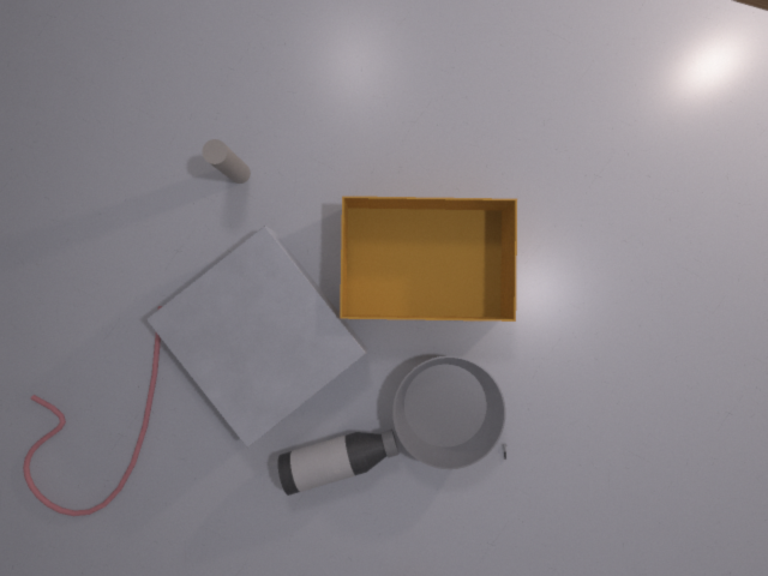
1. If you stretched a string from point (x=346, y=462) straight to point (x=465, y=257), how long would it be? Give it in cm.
Around 28 cm.
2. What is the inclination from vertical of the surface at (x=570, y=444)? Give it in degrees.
Around 90°.
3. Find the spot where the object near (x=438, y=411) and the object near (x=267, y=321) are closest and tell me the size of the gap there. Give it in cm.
Around 5 cm.
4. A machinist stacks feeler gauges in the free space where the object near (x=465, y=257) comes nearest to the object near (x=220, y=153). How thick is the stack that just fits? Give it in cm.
Around 12 cm.
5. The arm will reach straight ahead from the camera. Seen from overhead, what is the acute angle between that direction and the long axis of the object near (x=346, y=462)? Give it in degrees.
Around 73°.
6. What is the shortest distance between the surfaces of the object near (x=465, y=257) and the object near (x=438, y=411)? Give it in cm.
Around 4 cm.
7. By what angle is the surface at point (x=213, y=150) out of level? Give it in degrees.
Around 0°.
